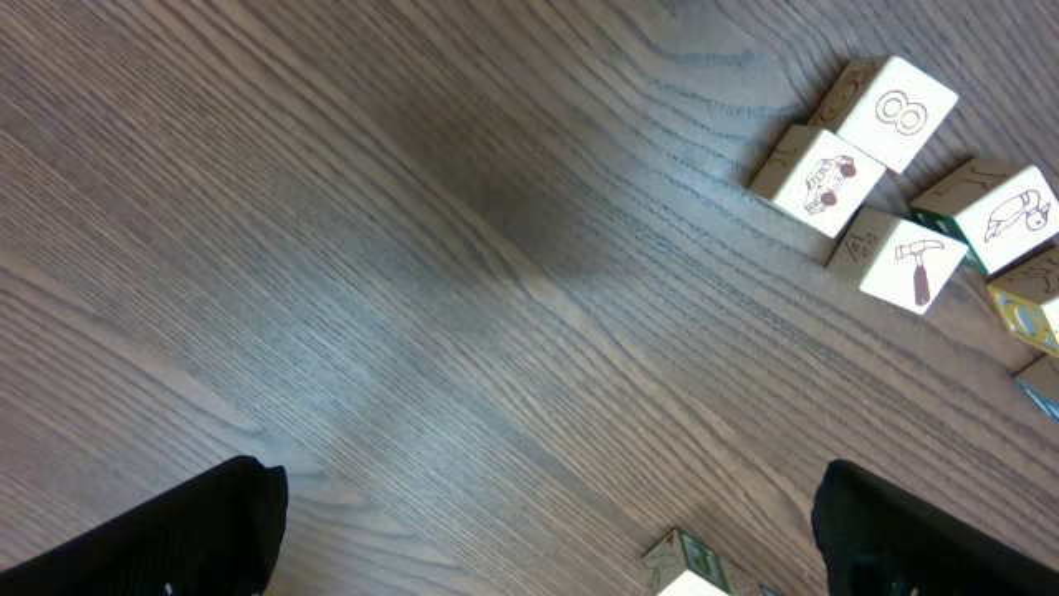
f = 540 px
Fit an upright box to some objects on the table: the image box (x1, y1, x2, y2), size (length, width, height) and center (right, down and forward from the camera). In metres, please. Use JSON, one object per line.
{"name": "wooden toy block", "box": [809, 56, 958, 172], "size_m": [0.033, 0.030, 0.031], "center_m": [0.128, -0.070, 0.200]}
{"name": "wooden toy block", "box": [750, 126, 885, 237], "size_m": [0.033, 0.031, 0.031], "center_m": [0.108, -0.048, 0.210]}

